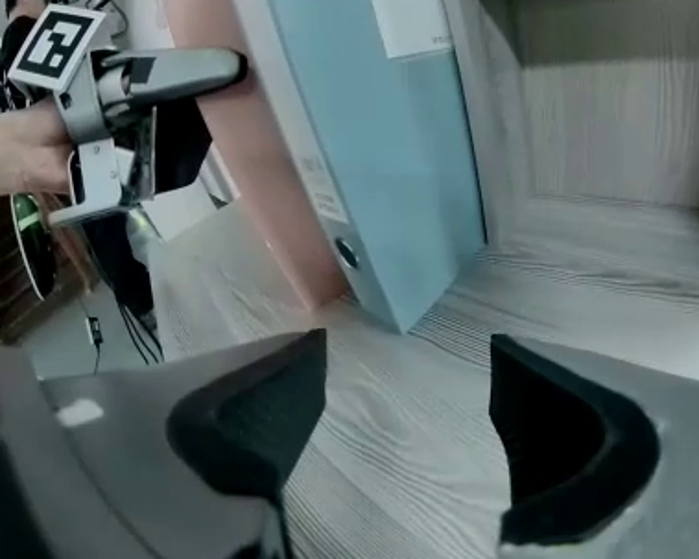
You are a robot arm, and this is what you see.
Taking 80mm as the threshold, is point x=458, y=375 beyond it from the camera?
Yes.
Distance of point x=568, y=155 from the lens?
239mm.
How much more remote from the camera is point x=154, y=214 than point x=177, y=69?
1001mm.
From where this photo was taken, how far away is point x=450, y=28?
140mm.
